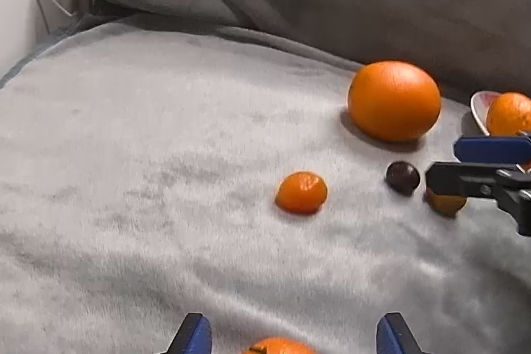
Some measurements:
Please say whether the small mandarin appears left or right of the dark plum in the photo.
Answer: Left.
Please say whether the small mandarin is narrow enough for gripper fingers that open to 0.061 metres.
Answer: Yes.
